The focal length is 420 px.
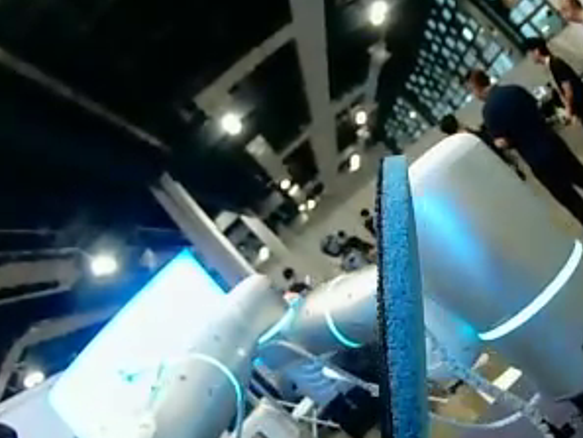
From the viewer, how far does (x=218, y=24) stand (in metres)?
4.988

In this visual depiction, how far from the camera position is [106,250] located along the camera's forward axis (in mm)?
6087

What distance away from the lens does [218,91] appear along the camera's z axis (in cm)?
595.4

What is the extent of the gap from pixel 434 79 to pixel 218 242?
453.2 centimetres

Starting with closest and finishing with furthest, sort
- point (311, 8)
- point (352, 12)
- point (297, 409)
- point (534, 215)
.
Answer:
1. point (534, 215)
2. point (297, 409)
3. point (311, 8)
4. point (352, 12)

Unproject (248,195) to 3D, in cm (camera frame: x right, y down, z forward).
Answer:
(-74.6, -41.1, 705.9)

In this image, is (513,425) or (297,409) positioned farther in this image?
(297,409)

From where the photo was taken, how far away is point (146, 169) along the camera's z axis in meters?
6.041

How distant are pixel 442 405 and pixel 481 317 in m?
2.806

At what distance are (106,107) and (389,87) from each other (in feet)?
15.291

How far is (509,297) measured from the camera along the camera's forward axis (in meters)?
0.223

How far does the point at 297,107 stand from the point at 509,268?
7.079 m

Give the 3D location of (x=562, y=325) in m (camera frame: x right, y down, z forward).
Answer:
(0.165, 0.062, 0.208)

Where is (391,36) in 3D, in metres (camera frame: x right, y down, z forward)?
(1.555, -3.364, 6.869)

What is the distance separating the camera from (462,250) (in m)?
0.232

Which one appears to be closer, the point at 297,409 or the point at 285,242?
the point at 297,409

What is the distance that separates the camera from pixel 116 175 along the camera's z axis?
5.690 meters

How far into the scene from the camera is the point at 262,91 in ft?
21.331

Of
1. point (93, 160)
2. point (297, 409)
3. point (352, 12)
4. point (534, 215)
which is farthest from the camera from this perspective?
point (352, 12)

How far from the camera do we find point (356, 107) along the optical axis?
23.165 feet

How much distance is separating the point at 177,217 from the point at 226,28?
9.409 feet

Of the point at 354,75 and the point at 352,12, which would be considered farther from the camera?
the point at 354,75

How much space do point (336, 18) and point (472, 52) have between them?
2374mm
